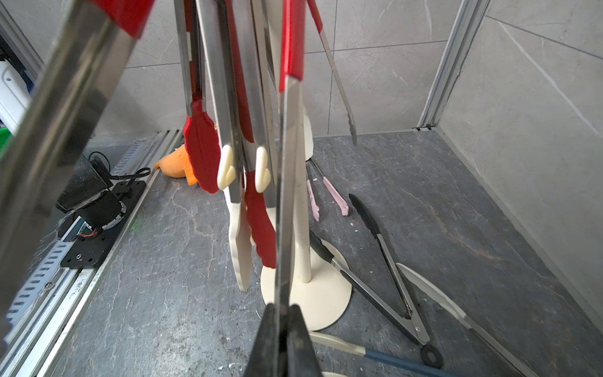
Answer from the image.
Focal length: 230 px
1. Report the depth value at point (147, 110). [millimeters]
~629 millimeters.
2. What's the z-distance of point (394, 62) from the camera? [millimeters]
~579 millimeters.
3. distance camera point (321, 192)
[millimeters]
~483 millimeters.
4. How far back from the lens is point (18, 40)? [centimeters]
~47.0 centimeters.
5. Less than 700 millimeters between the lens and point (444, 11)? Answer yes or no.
Yes.
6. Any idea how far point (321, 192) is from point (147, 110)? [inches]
~21.7 inches.
